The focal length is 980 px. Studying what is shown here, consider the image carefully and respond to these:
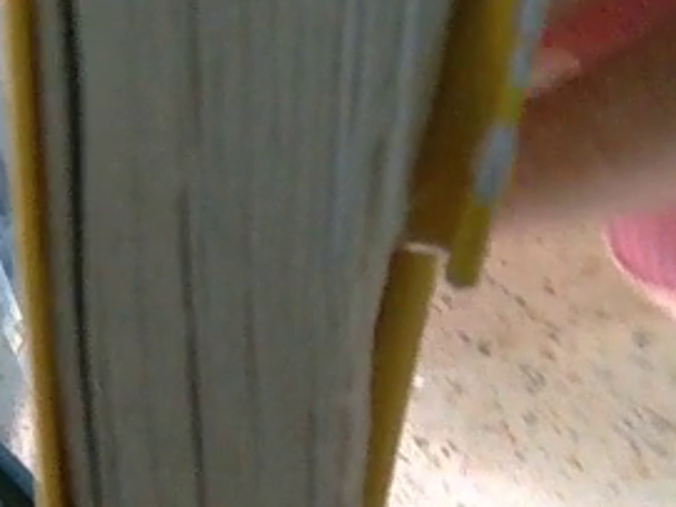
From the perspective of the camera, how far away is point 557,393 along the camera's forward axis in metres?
0.181

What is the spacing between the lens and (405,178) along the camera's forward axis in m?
0.050

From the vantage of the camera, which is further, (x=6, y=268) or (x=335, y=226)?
(x=6, y=268)

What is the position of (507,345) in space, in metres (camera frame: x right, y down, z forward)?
(0.031, 0.018, 0.189)

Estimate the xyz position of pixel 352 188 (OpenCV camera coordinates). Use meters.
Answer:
(0.001, -0.003, 0.048)

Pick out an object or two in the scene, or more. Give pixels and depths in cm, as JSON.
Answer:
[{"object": "book", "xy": [243, 228], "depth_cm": 4.6}]

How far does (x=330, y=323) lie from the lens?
0.160ft

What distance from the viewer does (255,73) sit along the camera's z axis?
45mm

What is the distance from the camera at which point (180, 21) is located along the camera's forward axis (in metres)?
0.043

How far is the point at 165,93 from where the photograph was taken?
0.043 metres

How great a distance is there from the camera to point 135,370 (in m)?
0.045

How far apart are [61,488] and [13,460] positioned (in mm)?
403

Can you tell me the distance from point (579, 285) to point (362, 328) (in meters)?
0.130

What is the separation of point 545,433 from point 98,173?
0.155m

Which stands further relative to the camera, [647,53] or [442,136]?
[647,53]

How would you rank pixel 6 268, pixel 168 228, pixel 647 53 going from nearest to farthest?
1. pixel 168 228
2. pixel 647 53
3. pixel 6 268

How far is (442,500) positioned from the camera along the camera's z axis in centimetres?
20.8

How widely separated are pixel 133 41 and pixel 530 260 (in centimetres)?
14.6
